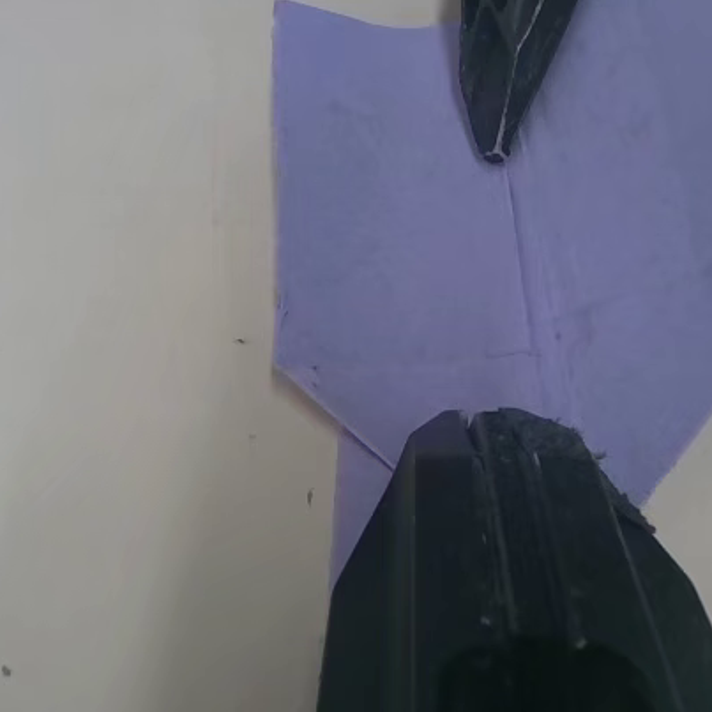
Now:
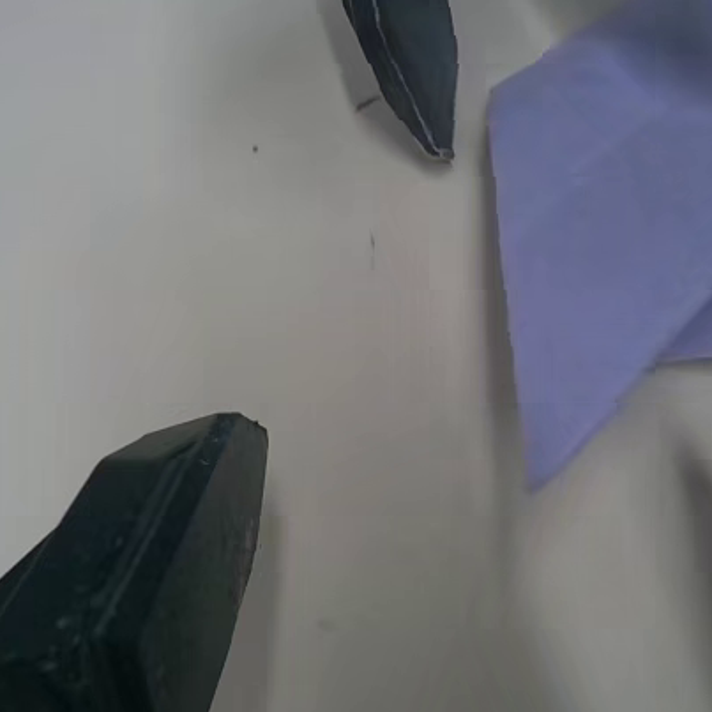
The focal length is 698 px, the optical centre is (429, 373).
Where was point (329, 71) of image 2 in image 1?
out of view
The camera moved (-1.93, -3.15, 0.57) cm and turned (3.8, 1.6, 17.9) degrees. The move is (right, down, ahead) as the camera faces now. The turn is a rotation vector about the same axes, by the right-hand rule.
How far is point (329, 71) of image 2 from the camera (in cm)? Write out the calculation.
Match in image 1: out of view, so can't triangulate
Estimated depth ≈ 19.2 cm
